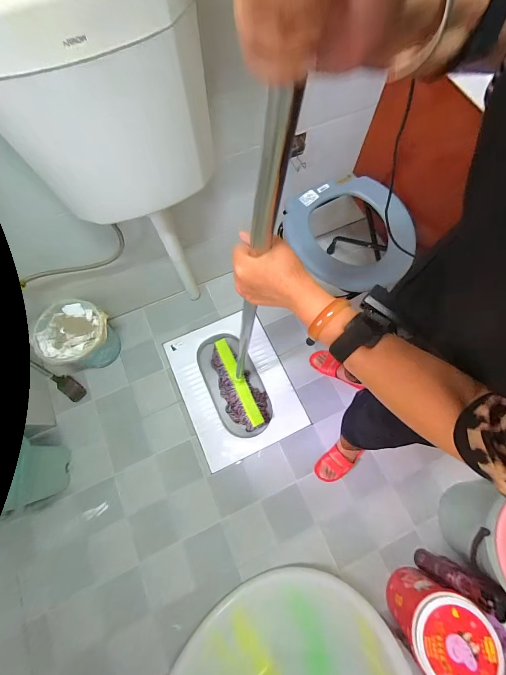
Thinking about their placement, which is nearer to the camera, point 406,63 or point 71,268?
point 406,63

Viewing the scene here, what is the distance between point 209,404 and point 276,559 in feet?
1.863

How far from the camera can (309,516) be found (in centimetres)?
101.0

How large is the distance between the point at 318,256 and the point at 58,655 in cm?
147.2

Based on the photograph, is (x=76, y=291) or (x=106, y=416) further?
(x=106, y=416)

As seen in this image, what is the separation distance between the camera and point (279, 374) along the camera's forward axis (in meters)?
1.228

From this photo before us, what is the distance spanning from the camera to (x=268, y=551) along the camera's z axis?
0.967m

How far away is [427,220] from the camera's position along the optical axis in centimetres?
100.3

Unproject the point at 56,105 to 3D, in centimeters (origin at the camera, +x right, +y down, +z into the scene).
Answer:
(-35.2, -41.4, 51.4)

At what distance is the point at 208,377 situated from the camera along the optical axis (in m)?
1.408

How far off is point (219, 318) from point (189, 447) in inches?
21.45

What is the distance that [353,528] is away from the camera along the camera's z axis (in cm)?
100.2

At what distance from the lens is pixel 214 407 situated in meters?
1.164

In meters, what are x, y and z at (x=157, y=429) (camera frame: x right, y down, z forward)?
(-0.378, 0.367, 1.142)

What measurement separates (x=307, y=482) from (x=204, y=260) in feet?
3.105

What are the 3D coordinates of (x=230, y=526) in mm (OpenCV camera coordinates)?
(-79, 665, 1012)

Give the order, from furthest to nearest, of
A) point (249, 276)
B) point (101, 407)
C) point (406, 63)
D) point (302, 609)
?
point (101, 407) → point (302, 609) → point (249, 276) → point (406, 63)

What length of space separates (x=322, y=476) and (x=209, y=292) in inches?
34.81

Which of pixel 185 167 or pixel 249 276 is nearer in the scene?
pixel 249 276

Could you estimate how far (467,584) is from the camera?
772mm

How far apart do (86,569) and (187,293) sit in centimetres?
107.5

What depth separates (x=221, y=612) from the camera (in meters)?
0.901

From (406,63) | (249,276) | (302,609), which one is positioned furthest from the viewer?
(302,609)
